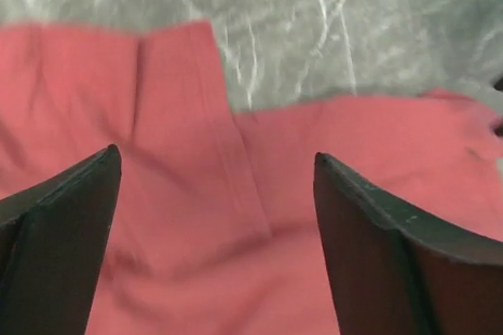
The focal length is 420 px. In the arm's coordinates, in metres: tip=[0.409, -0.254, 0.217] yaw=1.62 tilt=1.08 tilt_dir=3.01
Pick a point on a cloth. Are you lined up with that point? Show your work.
Cloth: at (214, 280)
Spot straight below the gripper: (145, 171)
Offset right in the image ~ 0.060 m
Offset up in the image ~ -0.086 m
Image right, in the arm's axes = (cos(yaw), sin(yaw)) = (cos(1.62), sin(1.62)) = (-0.049, 0.999)
Image up, in the arm's axes = (-sin(yaw), cos(yaw)) = (-0.999, -0.049)
Move = offset right * image right + offset up * image up = 0.060 * (-0.049, 0.999) + (-0.086) * (-0.999, -0.049) = (0.083, 0.064) m
Target = tip + move = (0.409, -0.254) + (0.083, 0.064) = (0.492, -0.190) m
Length of the move = sqrt(0.083**2 + 0.064**2) = 0.105 m
Lined up (within 0.02 m)? 0.105 >= 0.02, so no
